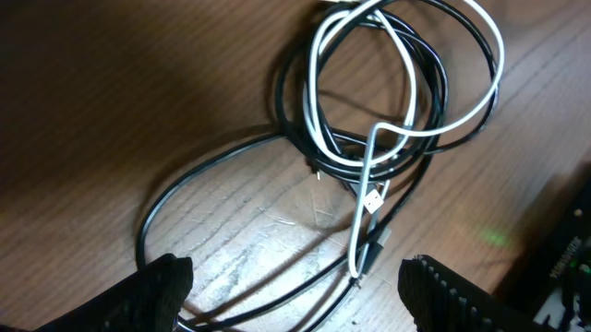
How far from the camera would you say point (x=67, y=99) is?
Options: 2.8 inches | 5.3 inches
5.3 inches
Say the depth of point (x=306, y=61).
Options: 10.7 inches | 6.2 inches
6.2 inches
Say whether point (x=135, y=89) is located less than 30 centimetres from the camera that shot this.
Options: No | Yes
Yes
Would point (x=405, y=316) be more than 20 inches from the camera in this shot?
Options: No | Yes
No
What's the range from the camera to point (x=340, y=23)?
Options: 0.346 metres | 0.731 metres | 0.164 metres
0.164 metres
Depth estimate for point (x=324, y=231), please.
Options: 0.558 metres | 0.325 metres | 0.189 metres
0.189 metres
